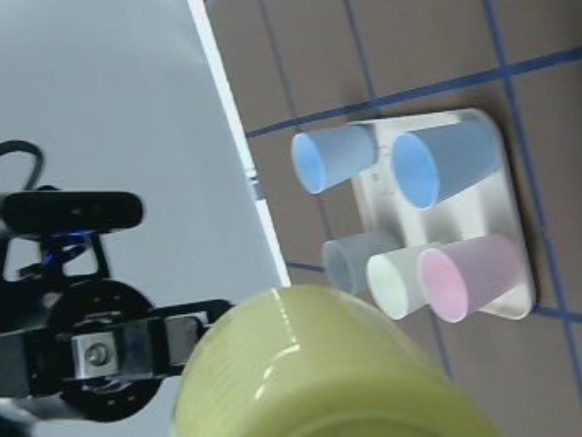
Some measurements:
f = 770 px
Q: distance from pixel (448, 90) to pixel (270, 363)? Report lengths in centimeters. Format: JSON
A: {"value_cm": 68.4}
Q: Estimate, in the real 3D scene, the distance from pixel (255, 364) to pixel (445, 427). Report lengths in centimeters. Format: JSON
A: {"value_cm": 3.9}
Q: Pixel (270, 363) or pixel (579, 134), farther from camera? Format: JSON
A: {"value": "pixel (579, 134)"}
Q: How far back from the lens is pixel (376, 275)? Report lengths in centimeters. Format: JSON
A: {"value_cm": 87.9}
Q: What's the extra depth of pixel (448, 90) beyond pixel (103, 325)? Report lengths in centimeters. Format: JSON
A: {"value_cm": 43.5}
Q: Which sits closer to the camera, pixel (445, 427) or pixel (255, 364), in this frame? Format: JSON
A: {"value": "pixel (445, 427)"}
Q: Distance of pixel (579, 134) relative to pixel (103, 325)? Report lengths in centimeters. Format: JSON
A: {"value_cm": 45.4}
